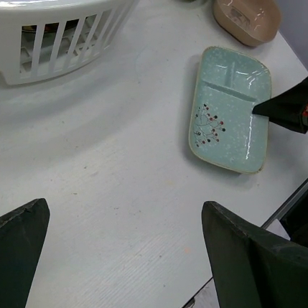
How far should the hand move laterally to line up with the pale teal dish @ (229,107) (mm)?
right: 165
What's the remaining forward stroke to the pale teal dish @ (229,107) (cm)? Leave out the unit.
31.0
